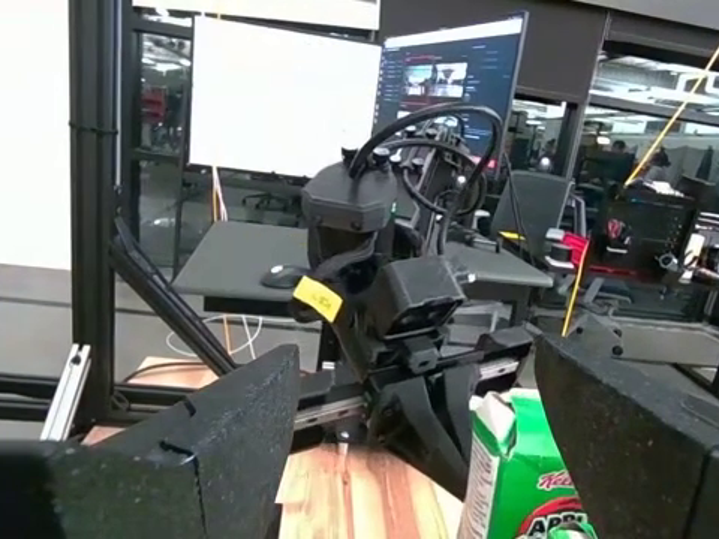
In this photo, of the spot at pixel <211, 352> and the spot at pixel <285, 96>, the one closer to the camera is the spot at pixel <211, 352>.
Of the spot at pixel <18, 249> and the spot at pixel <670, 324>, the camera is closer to the spot at pixel <18, 249>.
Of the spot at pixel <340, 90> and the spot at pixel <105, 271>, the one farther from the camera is the spot at pixel <340, 90>.
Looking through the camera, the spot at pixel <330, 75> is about 3.19 m away.
